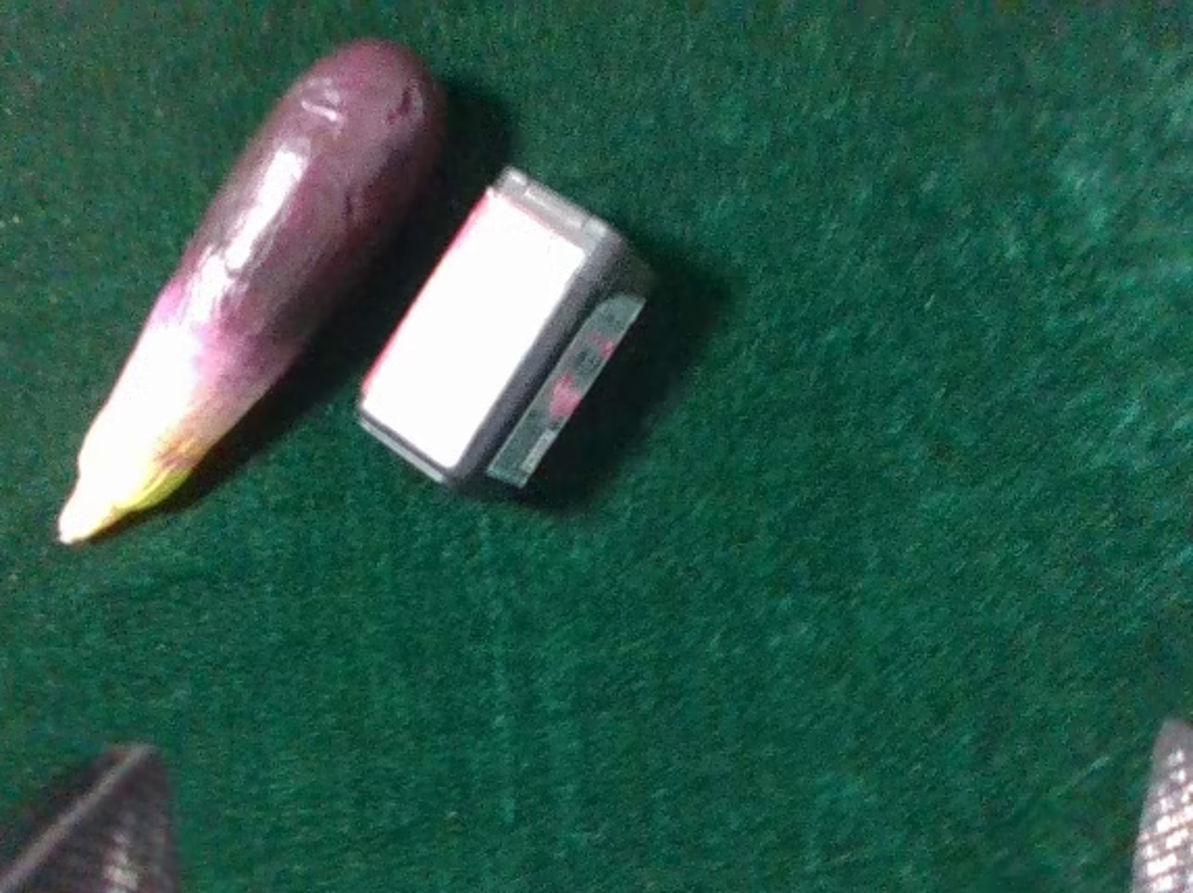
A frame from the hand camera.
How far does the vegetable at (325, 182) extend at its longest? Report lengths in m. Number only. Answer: 0.174
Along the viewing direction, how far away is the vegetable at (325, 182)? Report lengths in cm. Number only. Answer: 34.1
